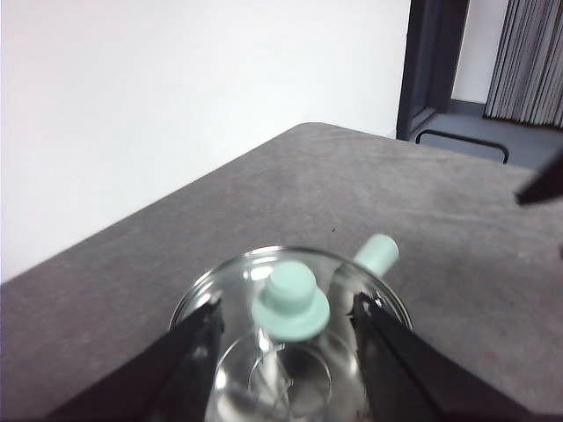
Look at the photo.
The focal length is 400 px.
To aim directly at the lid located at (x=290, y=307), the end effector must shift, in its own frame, down.
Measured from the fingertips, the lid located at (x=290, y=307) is 0.118 m away.
